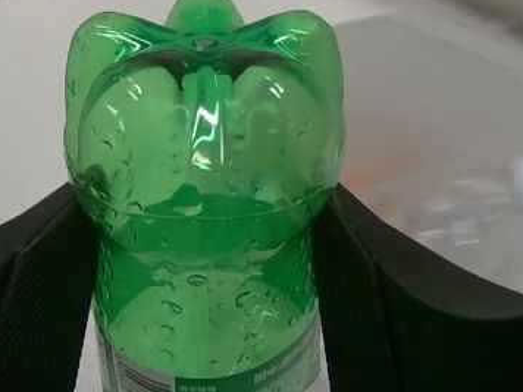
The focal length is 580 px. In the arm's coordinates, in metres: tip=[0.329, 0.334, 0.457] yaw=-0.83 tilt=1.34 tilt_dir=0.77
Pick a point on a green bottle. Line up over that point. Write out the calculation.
Green bottle: at (199, 133)
Going straight down, the gripper lands at: (208, 183)
Gap right in the image ≈ 0.005 m
Gap up in the image ≈ -0.006 m (measured in the arm's xy plane; from this camera angle, the point appears above the landing spot)
Image right, in the arm's axes = (cos(yaw), sin(yaw)) = (cos(-0.83), sin(-0.83)) = (0.675, -0.738)
Image up, in the arm's axes = (-sin(yaw), cos(yaw)) = (0.738, 0.675)
Move = gap right × image right + gap up × image up = 0.005 × (0.675, -0.738) + (-0.006) × (0.738, 0.675) = (-0.001, -0.008) m
Goal = tip + move = (0.329, 0.334) + (-0.001, -0.008) = (0.328, 0.326) m
Distance to move = √((-0.001)² + (-0.008)²) = 0.008 m
Lined up already (within 0.02 m)? 0.008 < 0.02, so yes
